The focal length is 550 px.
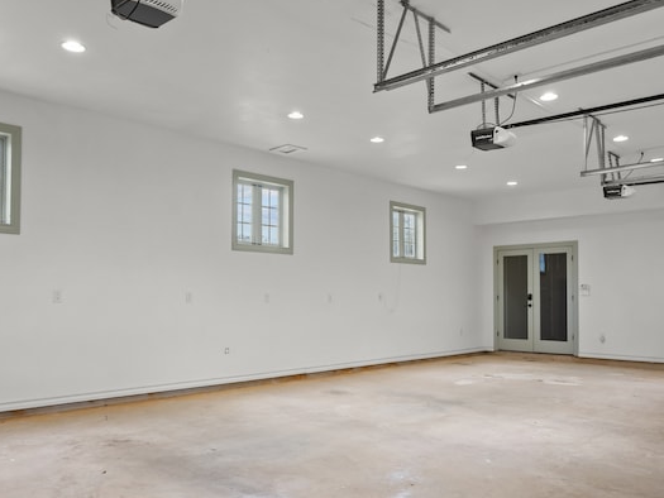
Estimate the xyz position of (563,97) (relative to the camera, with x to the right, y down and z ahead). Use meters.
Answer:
(2.28, -1.49, 5.40)

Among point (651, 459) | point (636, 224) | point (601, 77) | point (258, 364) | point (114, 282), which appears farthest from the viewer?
point (636, 224)

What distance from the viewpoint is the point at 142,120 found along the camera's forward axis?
631 centimetres

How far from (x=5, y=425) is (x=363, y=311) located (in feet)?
17.5

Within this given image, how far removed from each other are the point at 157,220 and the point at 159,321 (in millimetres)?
1196

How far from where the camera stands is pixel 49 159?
224 inches

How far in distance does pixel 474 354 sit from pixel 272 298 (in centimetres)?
544

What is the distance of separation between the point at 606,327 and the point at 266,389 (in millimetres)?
6576

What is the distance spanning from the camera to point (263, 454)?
162 inches

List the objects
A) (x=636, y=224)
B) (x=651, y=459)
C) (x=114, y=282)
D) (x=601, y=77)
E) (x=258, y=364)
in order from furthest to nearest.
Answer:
1. (x=636, y=224)
2. (x=258, y=364)
3. (x=114, y=282)
4. (x=601, y=77)
5. (x=651, y=459)

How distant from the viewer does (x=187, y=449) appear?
4.25 metres

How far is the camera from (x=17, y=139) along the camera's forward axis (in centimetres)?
547

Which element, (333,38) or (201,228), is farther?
(201,228)

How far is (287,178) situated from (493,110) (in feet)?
10.6

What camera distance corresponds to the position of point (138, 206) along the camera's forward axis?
20.8 feet

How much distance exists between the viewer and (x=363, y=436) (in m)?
4.66

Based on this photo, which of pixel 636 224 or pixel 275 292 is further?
pixel 636 224

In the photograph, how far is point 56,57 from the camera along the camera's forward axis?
4.62m

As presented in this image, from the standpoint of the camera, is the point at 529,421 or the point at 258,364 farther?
the point at 258,364

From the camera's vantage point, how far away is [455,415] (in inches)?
218

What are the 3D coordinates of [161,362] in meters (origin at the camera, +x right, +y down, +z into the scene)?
(-2.00, 1.33, 6.40)

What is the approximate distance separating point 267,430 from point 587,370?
633 cm

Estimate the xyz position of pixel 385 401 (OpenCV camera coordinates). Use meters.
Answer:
(0.61, 1.75, 6.27)
